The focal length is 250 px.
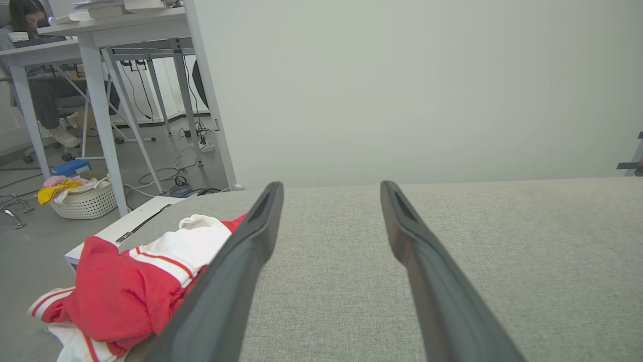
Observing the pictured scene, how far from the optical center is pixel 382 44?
1.879 ft

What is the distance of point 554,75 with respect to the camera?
564 millimetres

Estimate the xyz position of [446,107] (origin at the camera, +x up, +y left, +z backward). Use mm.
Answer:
(168, -324, -623)

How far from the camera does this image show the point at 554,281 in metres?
0.248

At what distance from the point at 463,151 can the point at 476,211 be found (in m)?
0.362

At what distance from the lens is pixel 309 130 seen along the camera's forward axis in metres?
0.689

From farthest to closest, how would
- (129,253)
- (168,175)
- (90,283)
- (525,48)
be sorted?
1. (168,175)
2. (525,48)
3. (129,253)
4. (90,283)

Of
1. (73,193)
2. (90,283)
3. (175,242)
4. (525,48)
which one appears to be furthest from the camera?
(73,193)

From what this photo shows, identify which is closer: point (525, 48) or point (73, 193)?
point (525, 48)

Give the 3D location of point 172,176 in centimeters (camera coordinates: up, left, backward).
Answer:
(-2.2, 91.6, -150.4)

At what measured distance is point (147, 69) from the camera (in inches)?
86.91

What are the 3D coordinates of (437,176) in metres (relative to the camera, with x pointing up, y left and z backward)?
(-0.010, -0.343, -0.710)

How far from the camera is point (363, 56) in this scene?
0.589 meters

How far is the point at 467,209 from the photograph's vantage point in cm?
37.5

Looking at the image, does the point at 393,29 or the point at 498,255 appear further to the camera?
the point at 393,29

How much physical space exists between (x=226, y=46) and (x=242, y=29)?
0.195 ft

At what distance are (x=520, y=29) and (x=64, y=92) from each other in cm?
285.1

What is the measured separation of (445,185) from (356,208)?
20.2cm

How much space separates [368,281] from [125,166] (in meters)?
2.070

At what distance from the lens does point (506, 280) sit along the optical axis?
255 mm

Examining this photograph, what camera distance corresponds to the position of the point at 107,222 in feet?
3.550

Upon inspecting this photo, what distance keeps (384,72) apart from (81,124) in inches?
104.01

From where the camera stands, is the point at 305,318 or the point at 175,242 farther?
the point at 175,242
